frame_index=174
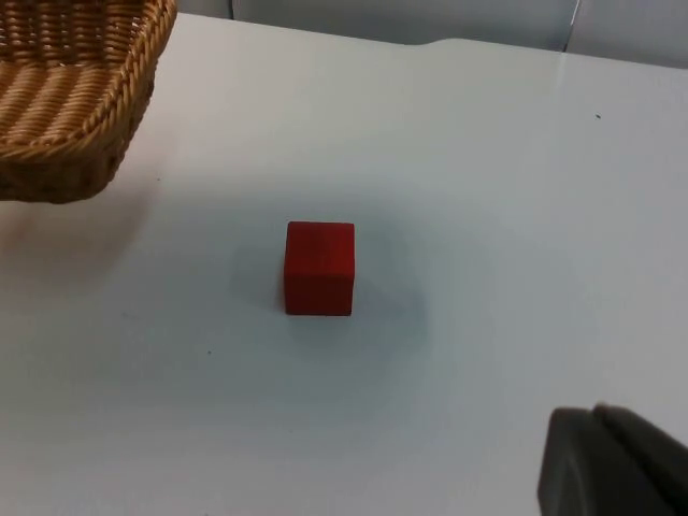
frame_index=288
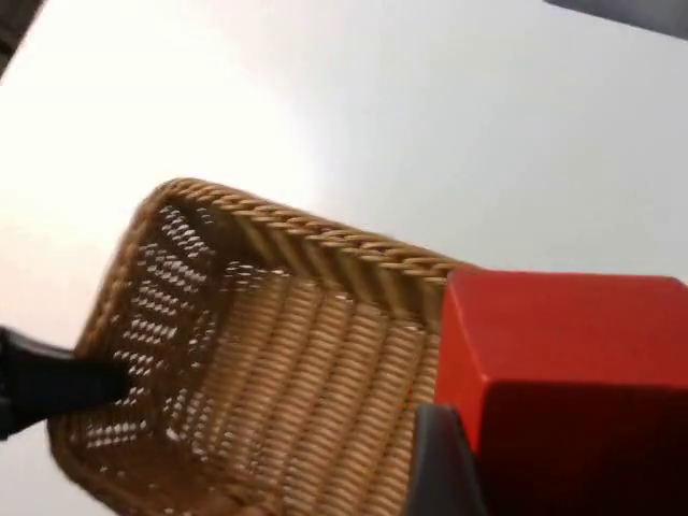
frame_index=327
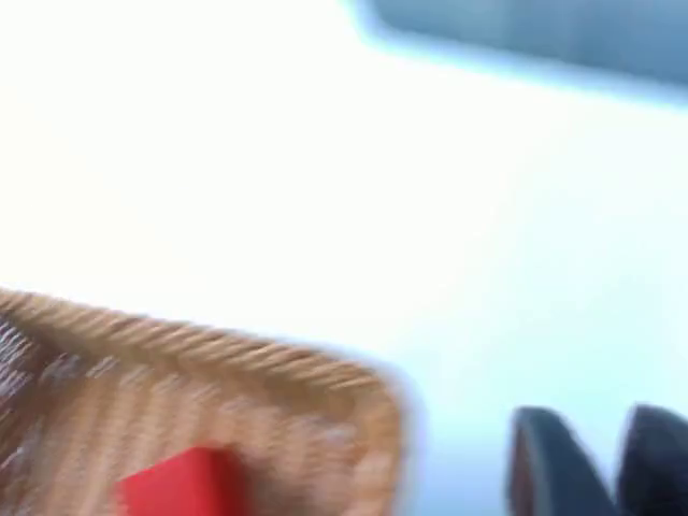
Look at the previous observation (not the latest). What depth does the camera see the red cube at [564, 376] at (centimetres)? 10.0 centimetres
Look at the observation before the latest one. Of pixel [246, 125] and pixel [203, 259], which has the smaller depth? Pixel [203, 259]
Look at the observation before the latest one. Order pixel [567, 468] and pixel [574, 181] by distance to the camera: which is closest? Pixel [567, 468]
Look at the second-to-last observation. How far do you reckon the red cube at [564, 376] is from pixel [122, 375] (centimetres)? 37.0 centimetres
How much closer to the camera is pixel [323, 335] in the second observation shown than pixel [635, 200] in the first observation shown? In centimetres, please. 10.1 centimetres
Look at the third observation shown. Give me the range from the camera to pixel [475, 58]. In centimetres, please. 51.9 centimetres
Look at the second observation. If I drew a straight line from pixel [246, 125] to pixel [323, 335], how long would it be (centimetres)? 21.8 centimetres
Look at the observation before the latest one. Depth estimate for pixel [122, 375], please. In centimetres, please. 42.2 centimetres
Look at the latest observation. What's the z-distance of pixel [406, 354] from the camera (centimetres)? 46.9 centimetres
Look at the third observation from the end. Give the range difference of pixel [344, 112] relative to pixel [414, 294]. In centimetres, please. 16.0 centimetres
